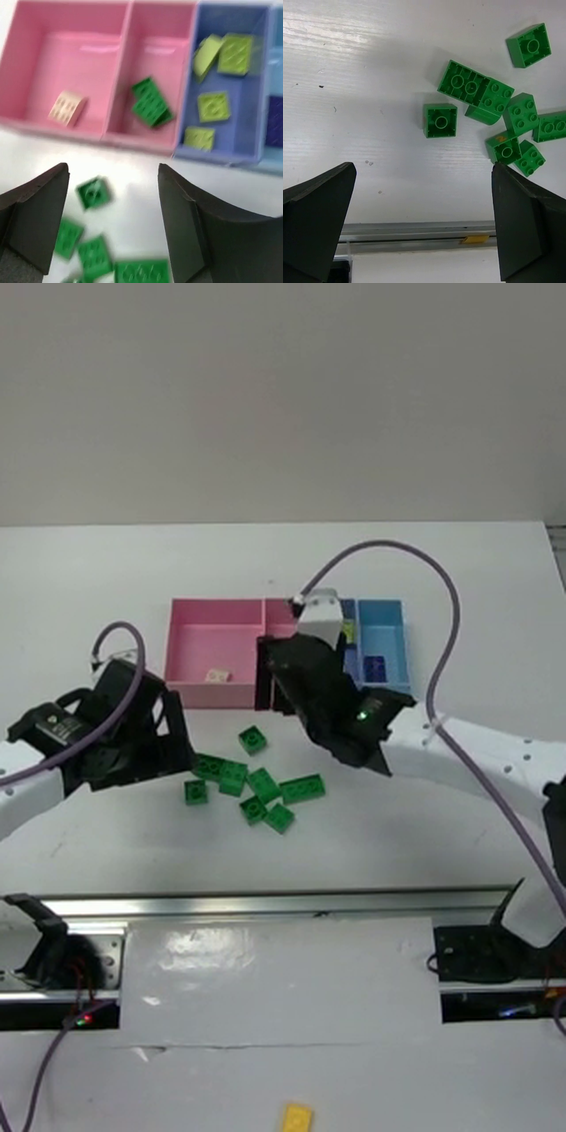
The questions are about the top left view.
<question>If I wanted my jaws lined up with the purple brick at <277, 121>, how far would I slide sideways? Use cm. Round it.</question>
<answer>Right by 19 centimeters</answer>
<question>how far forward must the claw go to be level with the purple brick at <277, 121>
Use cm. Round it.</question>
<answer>~11 centimeters</answer>
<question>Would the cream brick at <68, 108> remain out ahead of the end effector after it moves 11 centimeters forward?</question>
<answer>Yes</answer>
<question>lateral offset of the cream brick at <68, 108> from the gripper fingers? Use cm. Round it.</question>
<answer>Left by 6 centimeters</answer>
